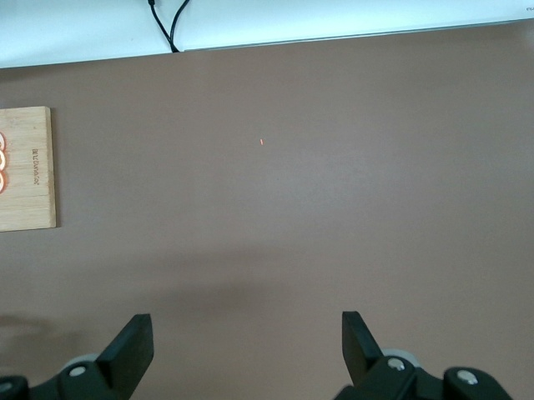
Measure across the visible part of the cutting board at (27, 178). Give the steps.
Actual size ≈ 23.7 cm
Edges: (27, 107), (27, 228)
Size in pixels = 228 - 107 = 121 px
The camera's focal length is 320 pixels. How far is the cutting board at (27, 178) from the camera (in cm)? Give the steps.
Depth = focal length × actual size / size in pixels = 320 × 23.7 / 121 = 62.7 cm
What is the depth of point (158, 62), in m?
0.643
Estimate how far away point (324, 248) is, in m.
0.623
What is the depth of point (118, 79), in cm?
64.2
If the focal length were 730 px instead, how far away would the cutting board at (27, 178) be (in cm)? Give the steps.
Depth = focal length × actual size / size in pixels = 730 × 23.7 / 121 = 143.0 cm
